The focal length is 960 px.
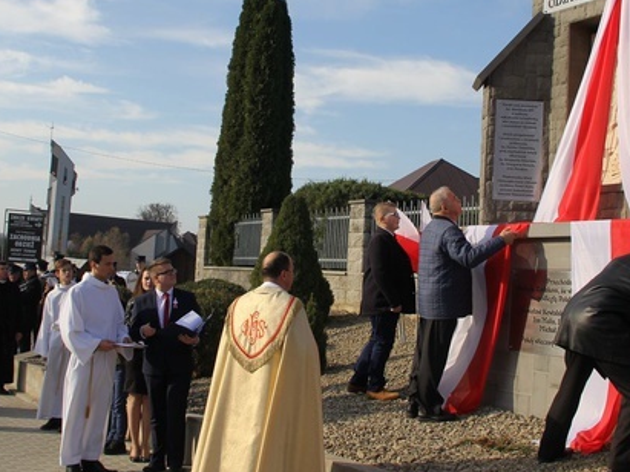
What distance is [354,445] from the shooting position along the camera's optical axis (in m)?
7.52

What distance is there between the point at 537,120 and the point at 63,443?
6.39 m

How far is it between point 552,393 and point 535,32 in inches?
200

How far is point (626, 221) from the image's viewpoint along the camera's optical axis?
7.36m

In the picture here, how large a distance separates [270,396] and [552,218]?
4.02 metres

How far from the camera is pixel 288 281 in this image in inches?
253

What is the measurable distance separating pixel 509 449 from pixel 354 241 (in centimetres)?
1089

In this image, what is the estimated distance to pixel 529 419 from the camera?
792cm

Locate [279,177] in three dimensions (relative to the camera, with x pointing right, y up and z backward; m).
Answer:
(-0.99, 1.67, -27.11)

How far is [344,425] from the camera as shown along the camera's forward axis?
8293 millimetres

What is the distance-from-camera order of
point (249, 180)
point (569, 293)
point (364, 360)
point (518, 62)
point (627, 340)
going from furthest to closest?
1. point (249, 180)
2. point (518, 62)
3. point (364, 360)
4. point (569, 293)
5. point (627, 340)

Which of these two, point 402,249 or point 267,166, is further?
point 267,166

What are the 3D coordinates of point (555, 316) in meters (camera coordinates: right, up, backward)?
(2.01, -0.67, -7.95)

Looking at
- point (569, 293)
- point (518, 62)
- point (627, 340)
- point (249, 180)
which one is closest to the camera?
point (627, 340)

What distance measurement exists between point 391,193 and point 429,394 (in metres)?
14.0

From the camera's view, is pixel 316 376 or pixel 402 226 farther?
pixel 402 226

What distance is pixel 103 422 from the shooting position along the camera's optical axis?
328 inches

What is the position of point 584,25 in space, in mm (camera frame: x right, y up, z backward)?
(3174, 2478, -11078)

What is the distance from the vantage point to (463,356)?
27.8 ft

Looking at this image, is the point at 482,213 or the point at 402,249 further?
the point at 482,213

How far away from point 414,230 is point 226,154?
17884mm

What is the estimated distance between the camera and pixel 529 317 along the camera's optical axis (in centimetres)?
823

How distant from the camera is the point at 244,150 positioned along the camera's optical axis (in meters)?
26.9
